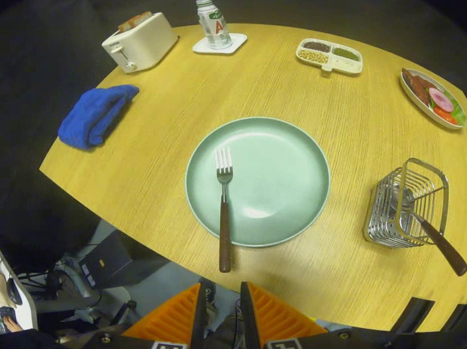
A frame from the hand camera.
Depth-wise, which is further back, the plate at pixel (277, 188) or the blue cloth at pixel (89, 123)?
blue cloth

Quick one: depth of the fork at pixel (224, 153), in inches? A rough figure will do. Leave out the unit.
13

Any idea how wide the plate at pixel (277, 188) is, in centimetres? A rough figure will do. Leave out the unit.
20

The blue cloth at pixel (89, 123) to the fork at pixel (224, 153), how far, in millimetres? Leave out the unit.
301

